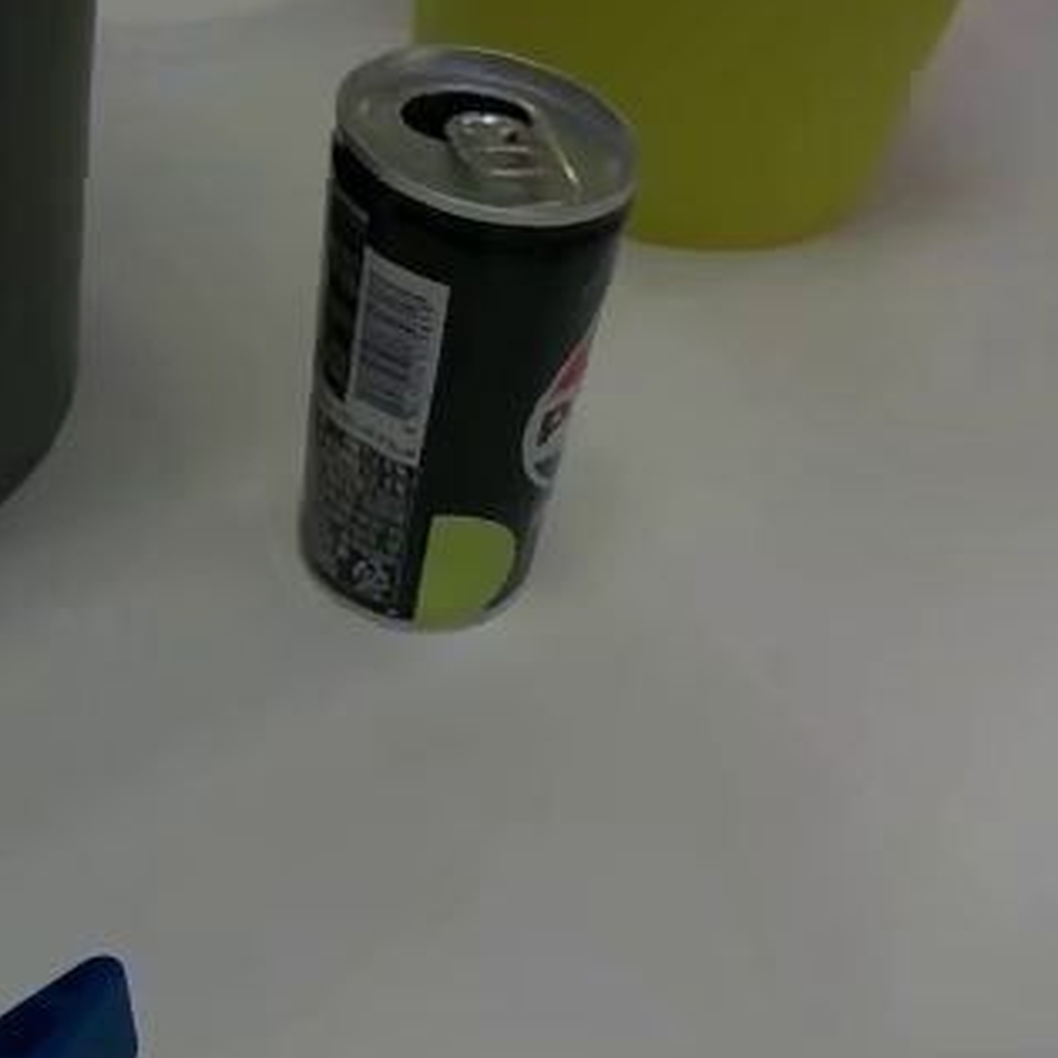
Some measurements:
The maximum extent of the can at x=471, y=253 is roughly 11 cm.
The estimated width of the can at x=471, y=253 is 5 cm.
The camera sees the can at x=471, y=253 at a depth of 21 cm.
